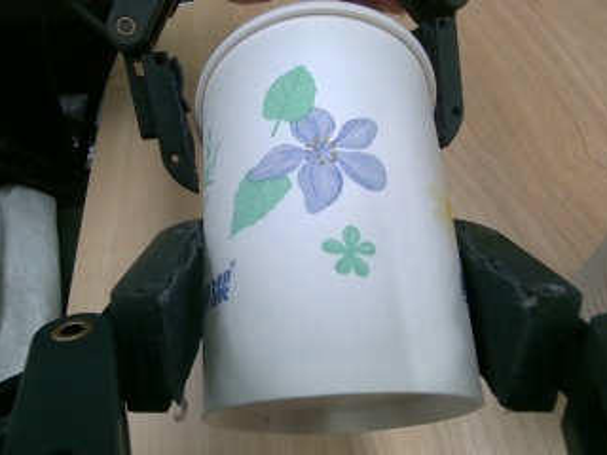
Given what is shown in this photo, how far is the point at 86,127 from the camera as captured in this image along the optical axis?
37.9 centimetres

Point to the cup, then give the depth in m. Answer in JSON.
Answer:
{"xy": [327, 236], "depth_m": 0.074}

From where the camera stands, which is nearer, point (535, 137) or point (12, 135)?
point (535, 137)

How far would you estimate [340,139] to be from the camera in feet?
0.264

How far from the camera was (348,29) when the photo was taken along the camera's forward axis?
91 mm

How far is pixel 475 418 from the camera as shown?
0.553ft

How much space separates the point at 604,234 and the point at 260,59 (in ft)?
0.654

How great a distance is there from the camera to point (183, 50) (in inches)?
13.92

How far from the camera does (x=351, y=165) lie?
7.9 centimetres

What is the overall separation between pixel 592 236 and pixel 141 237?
0.244 meters

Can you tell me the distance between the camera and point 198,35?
0.364 metres

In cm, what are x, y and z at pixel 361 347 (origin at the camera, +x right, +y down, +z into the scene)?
(0.9, 2.0, 6.7)

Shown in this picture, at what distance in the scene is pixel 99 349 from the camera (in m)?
0.060

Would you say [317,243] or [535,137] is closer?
[317,243]

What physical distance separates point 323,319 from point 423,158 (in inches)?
1.64

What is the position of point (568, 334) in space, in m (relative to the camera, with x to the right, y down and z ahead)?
(0.042, 0.017, 0.067)

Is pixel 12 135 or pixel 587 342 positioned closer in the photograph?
pixel 587 342

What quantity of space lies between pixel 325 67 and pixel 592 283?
13.2cm
